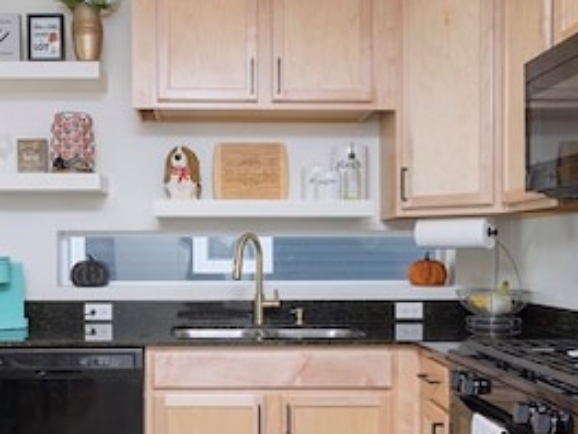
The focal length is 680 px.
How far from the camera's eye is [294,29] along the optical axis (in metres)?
2.95

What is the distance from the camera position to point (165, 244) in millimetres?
3164

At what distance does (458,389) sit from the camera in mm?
2222

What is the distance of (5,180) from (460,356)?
76.0 inches

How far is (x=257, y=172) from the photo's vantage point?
321 cm

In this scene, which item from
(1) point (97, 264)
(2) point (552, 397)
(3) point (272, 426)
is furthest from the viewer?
(1) point (97, 264)

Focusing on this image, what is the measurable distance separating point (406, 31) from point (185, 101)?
0.96 m

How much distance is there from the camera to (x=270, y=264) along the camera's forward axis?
3240 millimetres

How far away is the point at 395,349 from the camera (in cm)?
270

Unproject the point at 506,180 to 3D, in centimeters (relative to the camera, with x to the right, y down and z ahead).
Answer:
(78, -12, 269)

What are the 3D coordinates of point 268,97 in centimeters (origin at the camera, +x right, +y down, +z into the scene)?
(-10, -50, 292)

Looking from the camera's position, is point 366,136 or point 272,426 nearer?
point 272,426

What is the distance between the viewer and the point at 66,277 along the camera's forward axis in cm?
307

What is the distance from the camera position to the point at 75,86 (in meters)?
3.06

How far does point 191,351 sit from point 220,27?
53.2 inches

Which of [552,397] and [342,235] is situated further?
[342,235]

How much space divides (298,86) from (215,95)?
35 centimetres

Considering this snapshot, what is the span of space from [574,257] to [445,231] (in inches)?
18.3

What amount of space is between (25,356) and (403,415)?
1470 millimetres

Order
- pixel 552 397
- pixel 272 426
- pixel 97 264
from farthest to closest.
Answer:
1. pixel 97 264
2. pixel 272 426
3. pixel 552 397

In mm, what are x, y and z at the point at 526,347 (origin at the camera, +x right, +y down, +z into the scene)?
(737, 422, 2300)

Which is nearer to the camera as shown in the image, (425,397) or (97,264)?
(425,397)

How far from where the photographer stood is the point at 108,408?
2.48m
